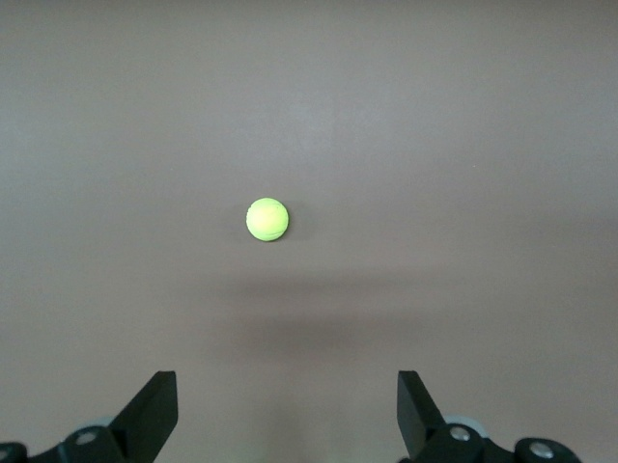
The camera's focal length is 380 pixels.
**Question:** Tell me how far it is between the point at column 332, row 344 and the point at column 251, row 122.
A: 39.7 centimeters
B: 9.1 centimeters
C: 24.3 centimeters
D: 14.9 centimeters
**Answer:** A

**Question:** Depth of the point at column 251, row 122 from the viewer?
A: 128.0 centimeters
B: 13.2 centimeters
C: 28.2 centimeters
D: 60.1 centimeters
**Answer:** D

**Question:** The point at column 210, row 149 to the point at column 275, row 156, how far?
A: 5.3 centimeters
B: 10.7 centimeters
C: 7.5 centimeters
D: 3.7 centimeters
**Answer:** B

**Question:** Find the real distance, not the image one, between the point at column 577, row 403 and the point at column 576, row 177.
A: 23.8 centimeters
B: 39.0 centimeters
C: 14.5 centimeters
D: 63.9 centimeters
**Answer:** B

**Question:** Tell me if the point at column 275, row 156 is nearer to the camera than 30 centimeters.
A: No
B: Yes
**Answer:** A

